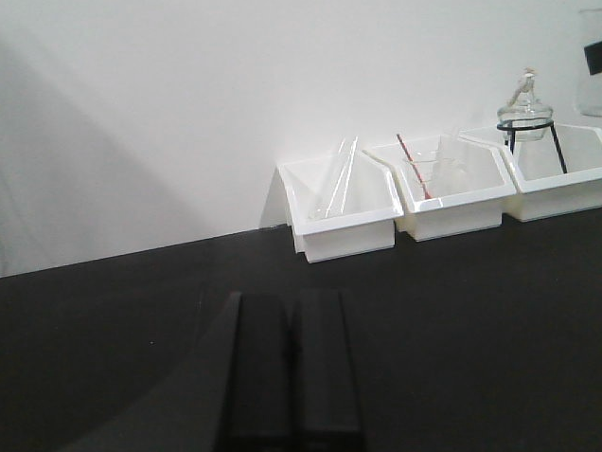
Ranking point [28, 343] and point [195, 409] by distance from the camera, which comes out farther?
point [28, 343]
Which is nearer in depth, point [504, 36] or point [485, 403]?
point [485, 403]
depth of point [275, 414]
Answer in cm. Digits only.
7.7
From this vantage point, how far off is point [147, 347] in cm? Digits only.
53.5
Estimate the distance that separates point [485, 403] and point [28, 343]. Answer in cm. Digits only.
52.5
Is it more than 130 cm from the camera to point [360, 157]? True or false?
False.
